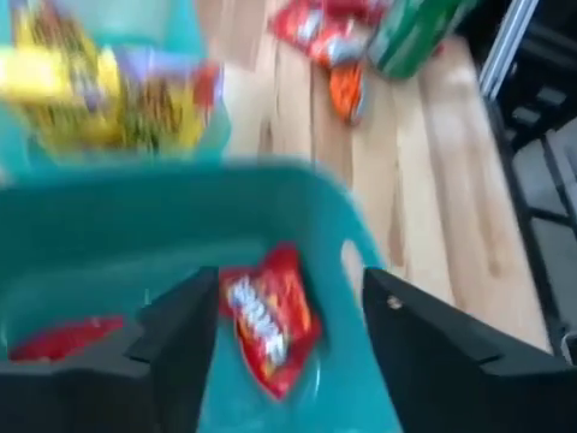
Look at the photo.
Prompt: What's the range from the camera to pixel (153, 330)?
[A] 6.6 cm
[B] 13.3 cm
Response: [A] 6.6 cm

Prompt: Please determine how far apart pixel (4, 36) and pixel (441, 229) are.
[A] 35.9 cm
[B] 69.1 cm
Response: [A] 35.9 cm

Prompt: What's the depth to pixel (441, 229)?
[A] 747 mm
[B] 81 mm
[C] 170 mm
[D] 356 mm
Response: [D] 356 mm

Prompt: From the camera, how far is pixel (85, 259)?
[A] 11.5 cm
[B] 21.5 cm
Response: [B] 21.5 cm

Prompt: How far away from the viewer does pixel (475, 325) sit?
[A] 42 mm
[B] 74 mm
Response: [B] 74 mm

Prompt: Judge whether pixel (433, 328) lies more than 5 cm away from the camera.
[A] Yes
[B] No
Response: [A] Yes

